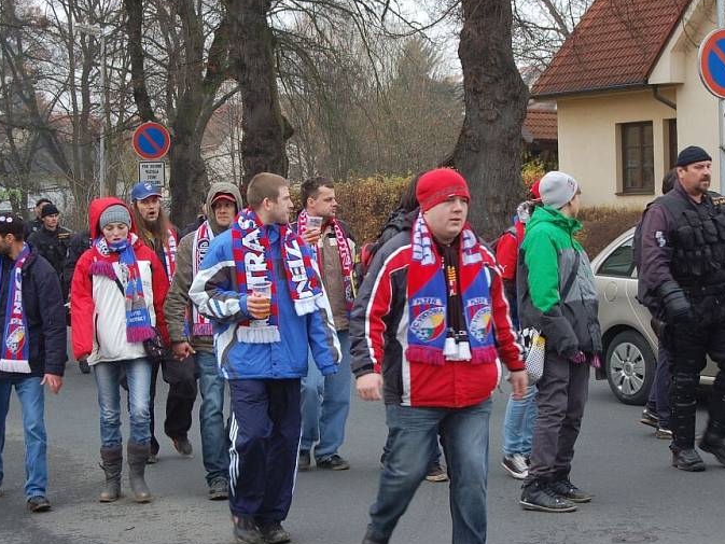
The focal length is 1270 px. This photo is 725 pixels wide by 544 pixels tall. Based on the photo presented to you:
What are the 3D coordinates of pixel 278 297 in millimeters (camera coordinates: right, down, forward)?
(-434, 133, 6574)

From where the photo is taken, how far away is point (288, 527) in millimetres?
7009

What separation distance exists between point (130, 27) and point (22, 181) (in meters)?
27.9

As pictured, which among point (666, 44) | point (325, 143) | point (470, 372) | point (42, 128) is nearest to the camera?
point (470, 372)

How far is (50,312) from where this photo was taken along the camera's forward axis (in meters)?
7.64

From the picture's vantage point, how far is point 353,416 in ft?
35.4

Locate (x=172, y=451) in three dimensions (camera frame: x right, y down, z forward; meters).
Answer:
(-1.41, 1.33, 9.44)

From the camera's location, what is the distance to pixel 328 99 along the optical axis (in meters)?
22.6

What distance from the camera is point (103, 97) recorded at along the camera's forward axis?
33.8 metres

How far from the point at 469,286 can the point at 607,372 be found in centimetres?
587

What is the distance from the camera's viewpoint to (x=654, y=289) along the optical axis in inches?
303

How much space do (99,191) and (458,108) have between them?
12.8 metres

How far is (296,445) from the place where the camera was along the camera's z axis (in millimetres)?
6686

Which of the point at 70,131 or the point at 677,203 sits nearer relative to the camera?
the point at 677,203

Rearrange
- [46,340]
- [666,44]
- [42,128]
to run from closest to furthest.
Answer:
[46,340] → [666,44] → [42,128]

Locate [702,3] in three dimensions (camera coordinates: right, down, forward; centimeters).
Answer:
(670, -528, 2516)

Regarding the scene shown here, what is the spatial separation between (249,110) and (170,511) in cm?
1224

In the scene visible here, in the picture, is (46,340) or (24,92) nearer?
(46,340)

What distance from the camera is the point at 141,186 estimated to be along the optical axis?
8.35 metres

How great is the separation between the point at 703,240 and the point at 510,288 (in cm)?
126

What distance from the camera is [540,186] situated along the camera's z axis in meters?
7.27

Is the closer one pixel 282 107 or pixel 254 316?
pixel 254 316

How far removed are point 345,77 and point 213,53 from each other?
4729mm
